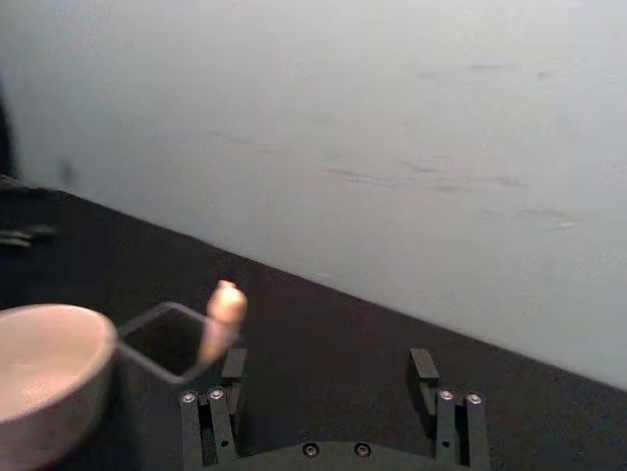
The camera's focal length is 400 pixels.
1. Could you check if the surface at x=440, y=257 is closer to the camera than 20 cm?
No
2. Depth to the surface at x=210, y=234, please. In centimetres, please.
65.1 cm
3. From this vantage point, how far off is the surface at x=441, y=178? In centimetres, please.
42.4 cm
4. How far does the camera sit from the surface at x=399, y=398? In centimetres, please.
36.4 cm
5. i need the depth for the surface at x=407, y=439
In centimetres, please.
32.7 cm
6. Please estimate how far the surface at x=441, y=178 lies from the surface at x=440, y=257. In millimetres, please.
91 mm
